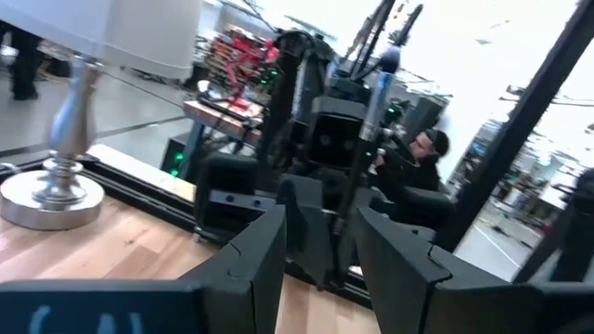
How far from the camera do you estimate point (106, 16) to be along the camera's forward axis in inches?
11.85

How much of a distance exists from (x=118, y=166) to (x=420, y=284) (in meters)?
0.719

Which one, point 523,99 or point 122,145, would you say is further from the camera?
point 122,145

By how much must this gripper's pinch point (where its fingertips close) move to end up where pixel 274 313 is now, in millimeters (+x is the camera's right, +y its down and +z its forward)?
(-17, 21, -26)

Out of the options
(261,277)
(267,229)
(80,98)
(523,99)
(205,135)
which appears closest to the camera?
(261,277)

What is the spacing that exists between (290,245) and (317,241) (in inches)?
1.50

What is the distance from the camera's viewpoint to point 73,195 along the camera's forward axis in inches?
18.34

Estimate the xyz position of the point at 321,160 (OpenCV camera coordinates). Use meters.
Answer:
(0.018, -0.007, 0.241)

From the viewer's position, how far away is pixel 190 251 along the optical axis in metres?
0.518

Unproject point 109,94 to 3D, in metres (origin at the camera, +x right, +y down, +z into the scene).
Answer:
(-2.453, -0.971, 3.848)

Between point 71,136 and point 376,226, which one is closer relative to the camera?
point 376,226

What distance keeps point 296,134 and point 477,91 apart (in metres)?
4.933

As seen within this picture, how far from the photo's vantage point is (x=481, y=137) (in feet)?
14.533

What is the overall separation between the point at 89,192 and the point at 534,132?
0.719 m

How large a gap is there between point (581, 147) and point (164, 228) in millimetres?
5887

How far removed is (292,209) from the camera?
20.1 cm

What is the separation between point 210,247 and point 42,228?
0.246 meters

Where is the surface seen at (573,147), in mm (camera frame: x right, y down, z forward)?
(4093, -318, 4438)

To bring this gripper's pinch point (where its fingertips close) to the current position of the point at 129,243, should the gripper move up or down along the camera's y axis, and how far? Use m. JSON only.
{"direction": "down", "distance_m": 0.099}

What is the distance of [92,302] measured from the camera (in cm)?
3.4

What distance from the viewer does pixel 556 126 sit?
441.1 cm

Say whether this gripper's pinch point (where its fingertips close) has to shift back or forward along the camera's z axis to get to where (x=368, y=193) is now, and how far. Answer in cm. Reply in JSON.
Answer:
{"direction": "forward", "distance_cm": 10.0}

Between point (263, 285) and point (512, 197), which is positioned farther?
point (512, 197)

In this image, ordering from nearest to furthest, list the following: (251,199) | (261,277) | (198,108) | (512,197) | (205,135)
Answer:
(261,277) < (251,199) < (198,108) < (205,135) < (512,197)

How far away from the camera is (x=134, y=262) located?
1.460 feet

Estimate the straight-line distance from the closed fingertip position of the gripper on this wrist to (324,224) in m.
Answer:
0.074

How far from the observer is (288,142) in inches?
13.45
